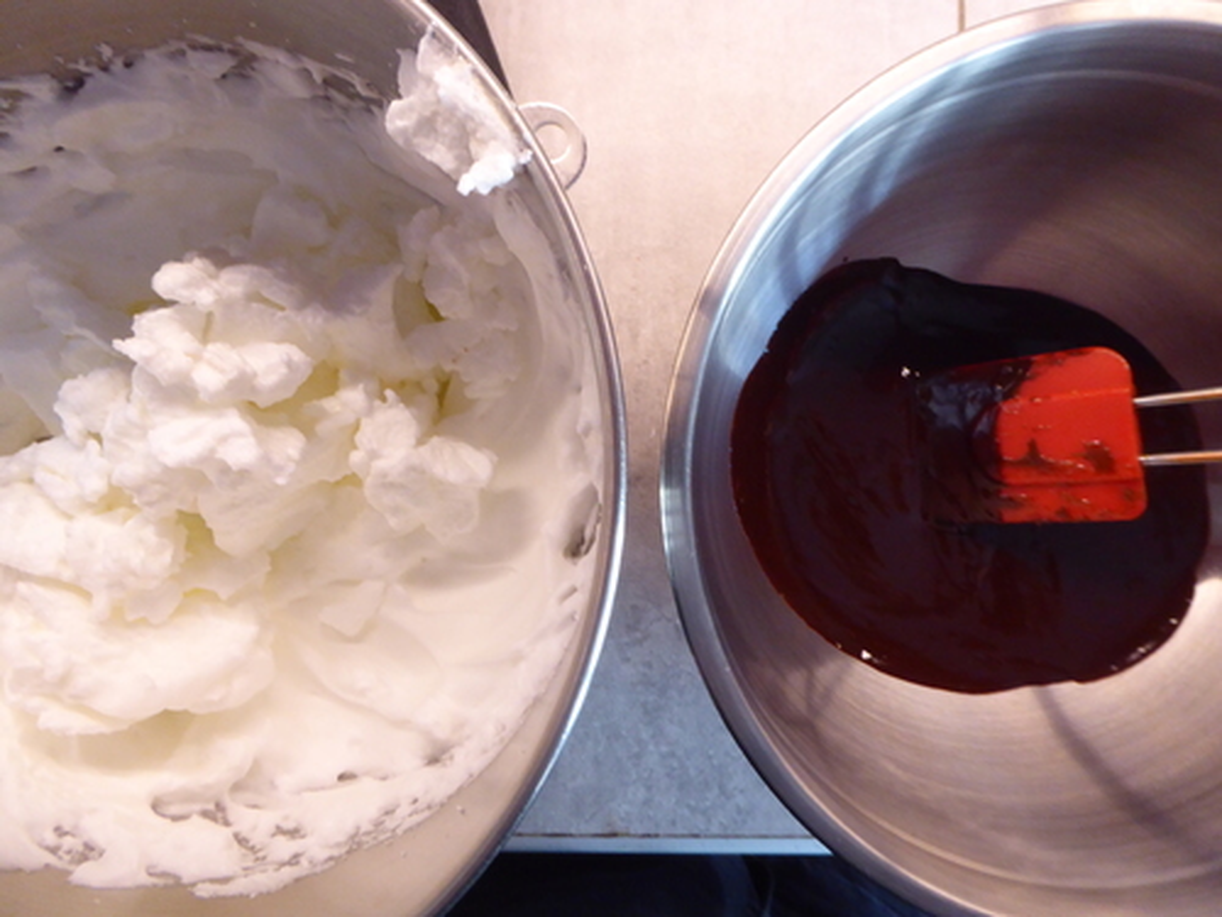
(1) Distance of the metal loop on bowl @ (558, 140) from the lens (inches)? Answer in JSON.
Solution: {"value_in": 11.3}
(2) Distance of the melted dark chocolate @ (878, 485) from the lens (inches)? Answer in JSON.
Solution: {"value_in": 11.0}
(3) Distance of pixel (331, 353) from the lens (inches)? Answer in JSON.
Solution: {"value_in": 9.9}
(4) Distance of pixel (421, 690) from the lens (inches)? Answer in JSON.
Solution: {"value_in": 9.9}
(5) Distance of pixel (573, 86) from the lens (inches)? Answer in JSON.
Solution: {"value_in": 11.5}
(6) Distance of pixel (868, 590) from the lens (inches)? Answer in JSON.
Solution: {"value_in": 11.0}
